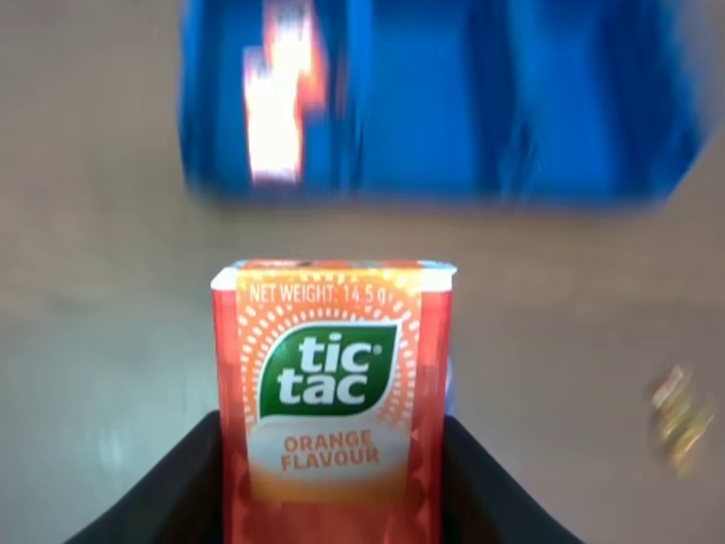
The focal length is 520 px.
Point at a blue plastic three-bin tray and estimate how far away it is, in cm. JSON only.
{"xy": [516, 79], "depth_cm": 30.8}
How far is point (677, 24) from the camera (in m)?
0.306
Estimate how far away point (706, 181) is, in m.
0.367
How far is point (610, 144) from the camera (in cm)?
35.9
